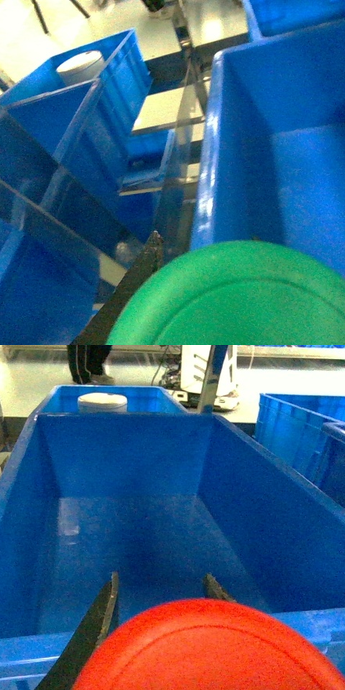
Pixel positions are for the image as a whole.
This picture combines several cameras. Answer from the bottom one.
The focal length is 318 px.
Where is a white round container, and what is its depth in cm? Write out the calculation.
Position in the image: (102, 402)
Opposite edges: (77, 403), (127, 403)
Size in pixels = 127 - 77 = 50 px
Actual size ≈ 14.2 cm
Distance = focal length * actual size / size in pixels = 318 * 14.2 / 50 = 90.3 cm
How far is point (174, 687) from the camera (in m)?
0.056
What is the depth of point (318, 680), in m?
0.064
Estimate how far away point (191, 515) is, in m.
0.622
